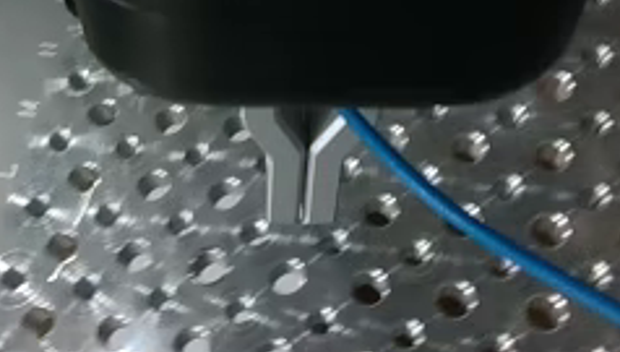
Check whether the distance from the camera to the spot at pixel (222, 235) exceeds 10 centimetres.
Yes
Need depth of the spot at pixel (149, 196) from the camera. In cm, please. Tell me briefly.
Its depth is about 20.8 centimetres.
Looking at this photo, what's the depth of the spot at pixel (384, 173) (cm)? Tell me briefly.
It's 20.6 centimetres away.
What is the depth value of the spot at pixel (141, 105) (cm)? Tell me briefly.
I'd say 22.0 centimetres.
